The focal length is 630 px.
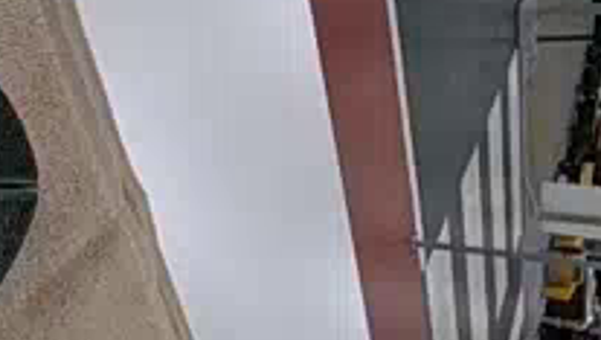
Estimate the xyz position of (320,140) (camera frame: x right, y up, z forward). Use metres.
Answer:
(0.014, 0.022, 0.484)

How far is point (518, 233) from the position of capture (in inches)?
270.22

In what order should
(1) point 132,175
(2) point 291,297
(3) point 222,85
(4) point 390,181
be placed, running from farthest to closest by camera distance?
(4) point 390,181 → (2) point 291,297 → (3) point 222,85 → (1) point 132,175

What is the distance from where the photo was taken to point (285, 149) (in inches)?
17.32

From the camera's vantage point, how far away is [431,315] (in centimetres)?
413.7

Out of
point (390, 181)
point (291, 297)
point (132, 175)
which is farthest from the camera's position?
point (390, 181)

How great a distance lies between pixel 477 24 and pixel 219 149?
15.471 feet

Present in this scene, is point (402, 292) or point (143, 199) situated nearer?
point (143, 199)

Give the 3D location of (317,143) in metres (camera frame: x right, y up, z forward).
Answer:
(0.012, 0.019, 0.479)

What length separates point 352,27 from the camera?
2723 mm

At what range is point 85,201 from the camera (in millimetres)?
279

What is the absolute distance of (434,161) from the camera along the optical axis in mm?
3960

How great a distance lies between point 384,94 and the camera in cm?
314.5

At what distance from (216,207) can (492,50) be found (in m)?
5.21

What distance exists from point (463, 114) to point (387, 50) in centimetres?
157.4

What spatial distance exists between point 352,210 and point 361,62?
663mm

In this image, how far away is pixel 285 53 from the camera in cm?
42.9

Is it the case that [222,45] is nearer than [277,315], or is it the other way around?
[222,45]

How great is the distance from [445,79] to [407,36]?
79.4cm

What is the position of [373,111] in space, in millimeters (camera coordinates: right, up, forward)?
(333, 271, 3006)

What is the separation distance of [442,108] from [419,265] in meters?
1.00

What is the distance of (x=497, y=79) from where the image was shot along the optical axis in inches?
217.91

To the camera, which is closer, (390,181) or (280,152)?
(280,152)
